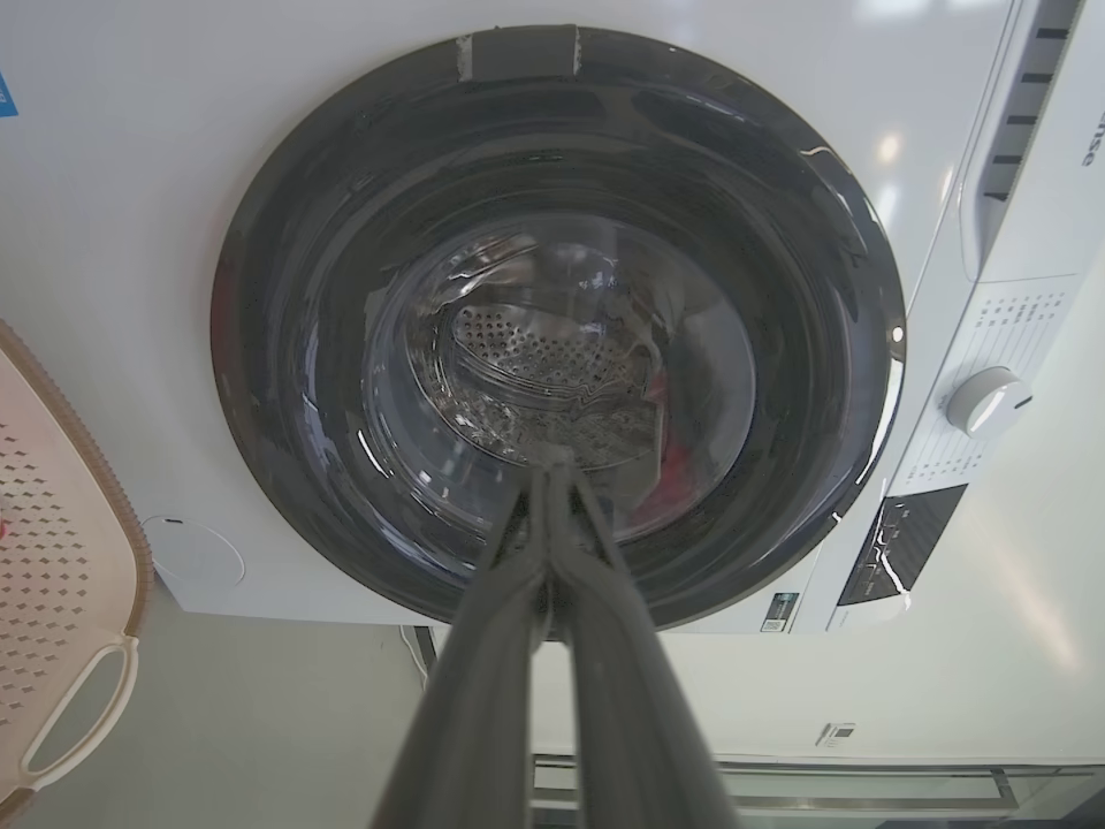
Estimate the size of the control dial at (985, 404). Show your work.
Real size ≈ 5.3 cm
Endpoints: (965, 432), (1011, 372)
Apparent size = sqrt((1011 - 965)^2 + (432 - 372)^2) = 76 px
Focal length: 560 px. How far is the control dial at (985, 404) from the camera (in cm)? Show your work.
Distance from the camera = focal length * real size / apparent size = 560 * 5.3 / 76 = 39.1 cm
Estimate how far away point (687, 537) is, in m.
0.471
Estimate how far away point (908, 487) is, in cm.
46.7
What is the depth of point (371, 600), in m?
0.576
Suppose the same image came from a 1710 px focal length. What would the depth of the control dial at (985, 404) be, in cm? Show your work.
Distance from the camera = focal length * real size / apparent size = 1710 * 5.3 / 76 = 119.2 cm
